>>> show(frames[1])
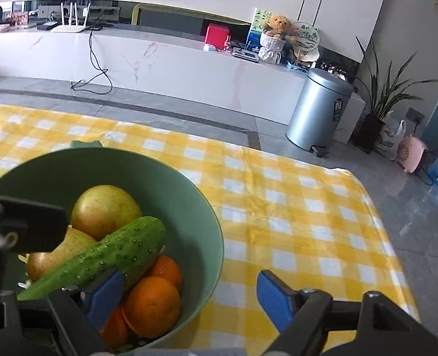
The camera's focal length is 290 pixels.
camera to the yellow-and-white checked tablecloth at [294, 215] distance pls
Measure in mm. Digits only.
391
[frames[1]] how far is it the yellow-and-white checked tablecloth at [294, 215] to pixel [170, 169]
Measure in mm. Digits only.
200
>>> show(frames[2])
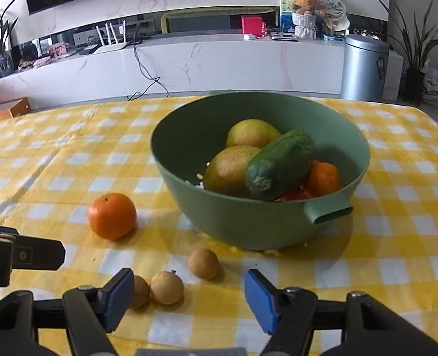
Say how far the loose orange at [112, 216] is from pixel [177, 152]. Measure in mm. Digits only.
95
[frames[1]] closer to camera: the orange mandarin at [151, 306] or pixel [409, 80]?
orange mandarin at [151, 306]
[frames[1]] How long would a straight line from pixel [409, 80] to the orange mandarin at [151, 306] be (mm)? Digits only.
2219
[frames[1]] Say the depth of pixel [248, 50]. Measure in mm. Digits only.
1655
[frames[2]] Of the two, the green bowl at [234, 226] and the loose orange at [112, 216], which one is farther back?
loose orange
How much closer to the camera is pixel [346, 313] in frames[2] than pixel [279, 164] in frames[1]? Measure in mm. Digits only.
413
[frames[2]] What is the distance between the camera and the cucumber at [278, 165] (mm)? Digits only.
179
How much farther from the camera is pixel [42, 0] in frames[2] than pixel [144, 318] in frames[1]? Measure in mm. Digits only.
1303
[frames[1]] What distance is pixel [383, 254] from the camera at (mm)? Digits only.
377
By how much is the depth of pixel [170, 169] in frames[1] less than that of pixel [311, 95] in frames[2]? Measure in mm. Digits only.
1385
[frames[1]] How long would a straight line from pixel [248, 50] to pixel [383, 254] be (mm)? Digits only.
1544
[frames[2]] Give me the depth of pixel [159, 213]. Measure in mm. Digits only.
296
